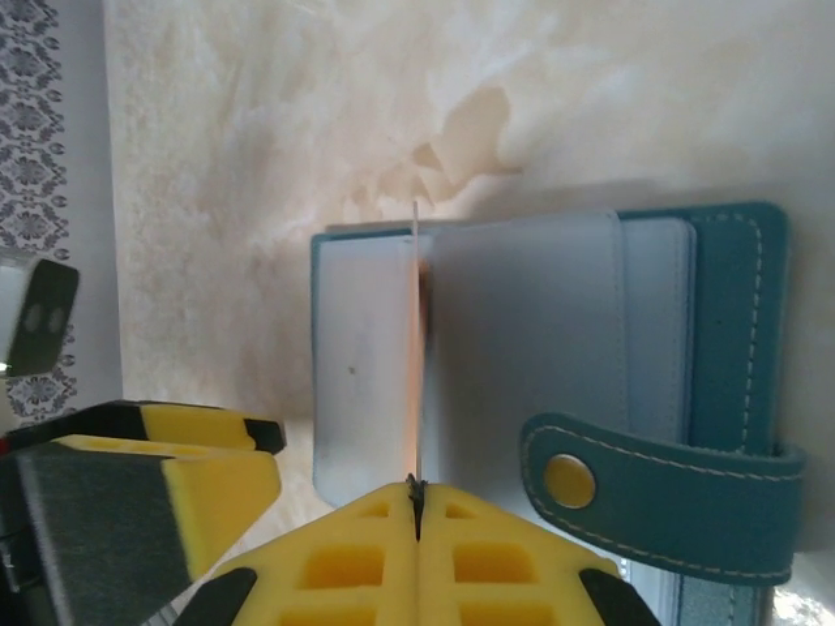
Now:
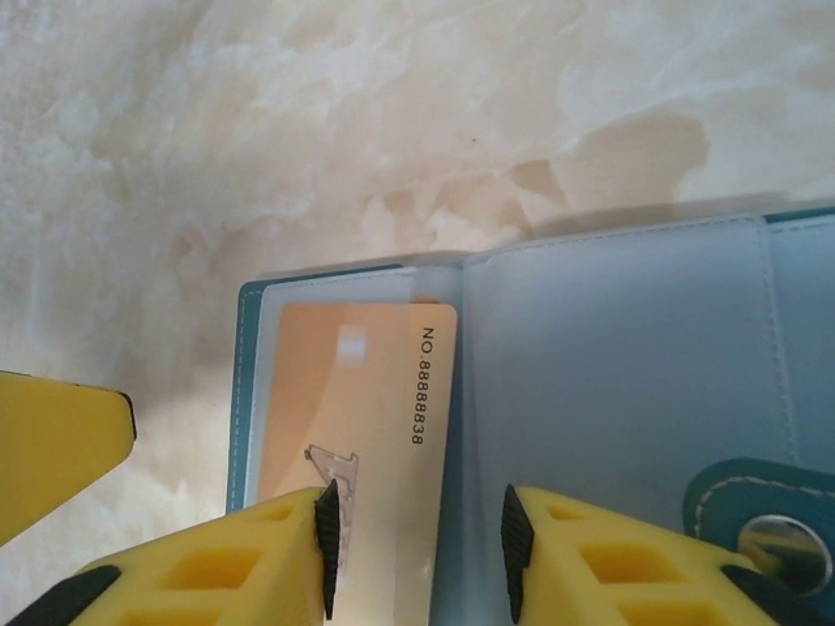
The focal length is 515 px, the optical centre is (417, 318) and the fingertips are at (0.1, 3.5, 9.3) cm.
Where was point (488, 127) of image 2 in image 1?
[395, 127]
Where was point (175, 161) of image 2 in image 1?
[241, 201]
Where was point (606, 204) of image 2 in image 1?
[463, 165]
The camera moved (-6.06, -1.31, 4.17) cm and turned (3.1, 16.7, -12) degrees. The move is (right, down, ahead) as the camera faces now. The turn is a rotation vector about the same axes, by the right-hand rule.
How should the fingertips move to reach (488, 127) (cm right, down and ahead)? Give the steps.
Same point in image 1: (395, 127)
Lens distortion: small
Without the rotation = (395, 127) rotated by (-3.1, -16.7, 12) degrees = (281, 134)
Shift in x = 281 − 488 = -207 px
Pixels from centre = 281 − 417 = -136 px
Depth = (focal length × move right − pixels from centre × move ahead) / shift = (515 × (-6.06) − (-136) × 4.17) / (-207) = (-3120.9 − (-567.12)) / (-207) = -2553.78 / (-207) = 12.3 cm
Right of the camera = (x − centre x) × depth / focal length = (488 − 417) × 12.3 / 515 = 1.7 cm
Down from the camera = (y − centre y) × depth / focal length = (127 − 318) × 12.3 / 515 = -4.6 cm
From the fingertips = (right, down, depth) − fingertips = (1.7, -4.6, 12.3) − (0.1, 3.5, 9.3) = (1.6, -8.1, 3.0) cm
If I closed now, would that point be between the fingertips? no
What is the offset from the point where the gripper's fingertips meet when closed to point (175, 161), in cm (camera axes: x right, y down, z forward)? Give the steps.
Same point in image 1: (241, 201)
Lens distortion: small
Without the rotation = (241, 201) rotated by (-3.1, -16.7, 12) degrees = (86, 159)
Shift in x = 86 − 175 = -89 px
Pixels from centre = 86 − 417 = -331 px
Depth = (focal length × move right − pixels from centre × move ahead) / shift = (515 × (-6.06) − (-331) × 4.17) / (-89) = (-3120.9 − (-1380.27)) / (-89) = -1740.63 / (-89) = 19.6 cm
Right of the camera ≈ -9.3 cm
Down from the camera ≈ -6.1 cm
From the fingertips = (right, down, depth) − fingertips = (-9.3, -6.1, 19.6) − (0.1, 3.5, 9.3) = (-9.4, -9.6, 10.3) cm
If I closed now, would that point be between the fingertips? no
